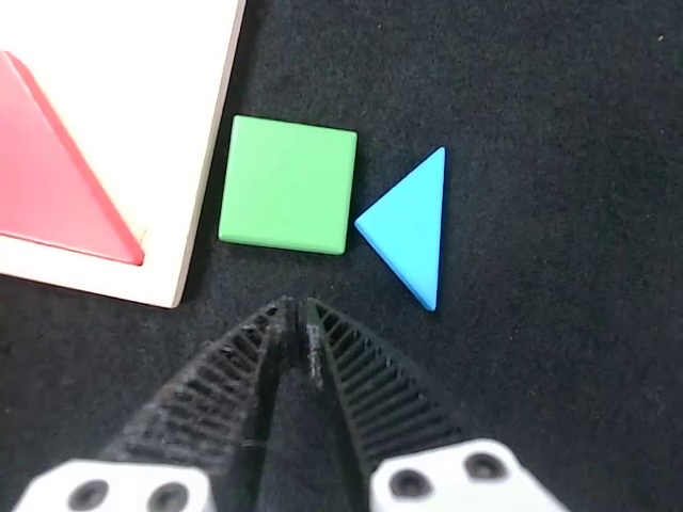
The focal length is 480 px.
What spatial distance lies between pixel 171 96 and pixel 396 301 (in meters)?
0.09

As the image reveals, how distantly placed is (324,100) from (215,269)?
6.3 cm

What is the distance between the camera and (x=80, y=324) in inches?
5.69

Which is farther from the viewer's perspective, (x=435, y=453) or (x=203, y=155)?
(x=203, y=155)

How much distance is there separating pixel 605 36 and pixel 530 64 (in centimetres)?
2.8

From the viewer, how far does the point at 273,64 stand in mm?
153

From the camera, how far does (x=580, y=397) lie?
0.15 meters

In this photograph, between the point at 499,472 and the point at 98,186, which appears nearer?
the point at 499,472

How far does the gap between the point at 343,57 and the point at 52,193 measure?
95 millimetres

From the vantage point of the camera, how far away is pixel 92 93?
147 millimetres

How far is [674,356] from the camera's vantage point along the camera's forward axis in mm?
156

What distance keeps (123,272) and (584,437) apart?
0.489ft

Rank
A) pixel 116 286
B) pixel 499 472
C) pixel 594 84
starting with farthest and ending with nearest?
1. pixel 594 84
2. pixel 116 286
3. pixel 499 472

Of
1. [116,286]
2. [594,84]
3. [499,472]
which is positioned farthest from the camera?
[594,84]

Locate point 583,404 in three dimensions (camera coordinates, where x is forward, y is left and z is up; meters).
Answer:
(0.153, -0.078, -0.049)

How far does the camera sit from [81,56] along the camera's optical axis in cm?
14.7

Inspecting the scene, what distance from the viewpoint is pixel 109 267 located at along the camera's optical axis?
0.456 feet

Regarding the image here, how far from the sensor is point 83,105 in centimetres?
14.6

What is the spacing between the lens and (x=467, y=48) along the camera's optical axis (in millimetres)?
157

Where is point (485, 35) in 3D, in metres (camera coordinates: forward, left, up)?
(0.158, -0.049, 0.069)

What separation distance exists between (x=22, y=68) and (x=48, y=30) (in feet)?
0.06

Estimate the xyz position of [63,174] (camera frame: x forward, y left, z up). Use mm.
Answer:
(137, 77, 21)
